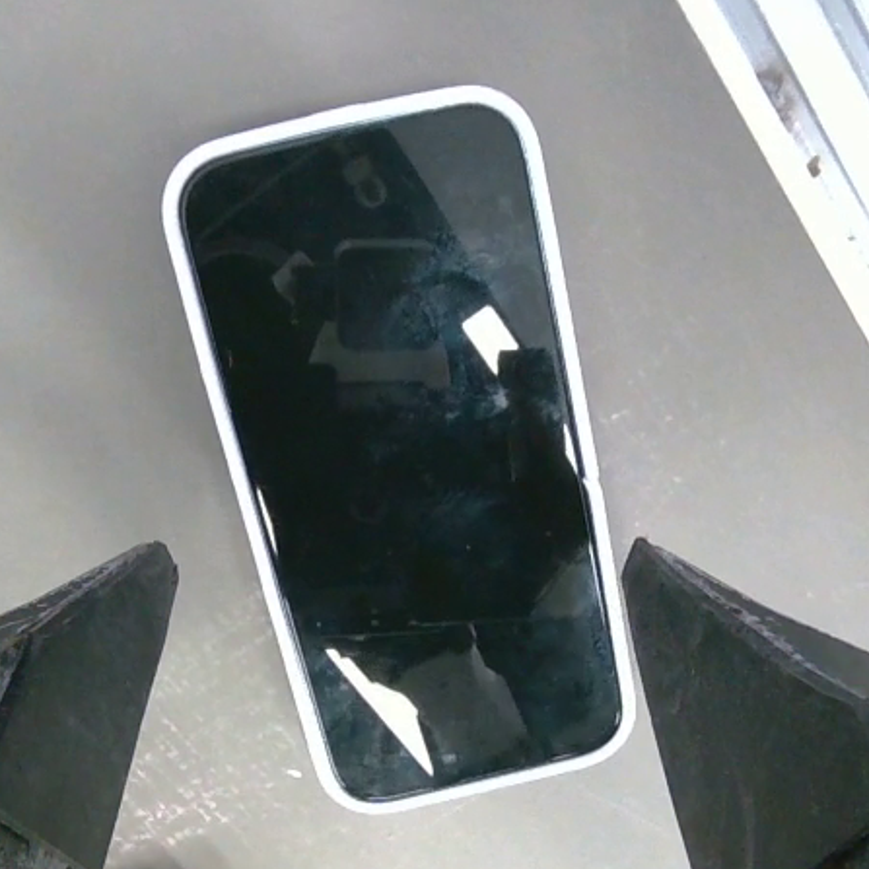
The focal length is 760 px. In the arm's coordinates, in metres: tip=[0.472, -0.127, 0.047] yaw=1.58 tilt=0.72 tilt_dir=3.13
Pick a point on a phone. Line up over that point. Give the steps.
Phone: pixel (389, 442)
Where the gripper would land: (398, 535)
Offset right in the picture ~ -0.002 m
Offset up in the picture ~ 0.021 m
Picture right, in the arm's axes = (cos(yaw), sin(yaw)) = (cos(1.58), sin(1.58)) = (-0.009, 1.000)
Picture up, in the arm's axes = (-sin(yaw), cos(yaw)) = (-1.000, -0.009)
Move = offset right * picture right + offset up * picture up = -0.002 * (-0.009, 1.000) + 0.021 * (-1.000, -0.009) = (-0.021, -0.002) m
Goal = tip + move = (0.472, -0.127) + (-0.021, -0.002) = (0.451, -0.129) m
Distance to move = sqrt((-0.021)**2 + (-0.002)**2) = 0.021 m
Already lined up (within 0.02 m)? 0.021 >= 0.02, so no
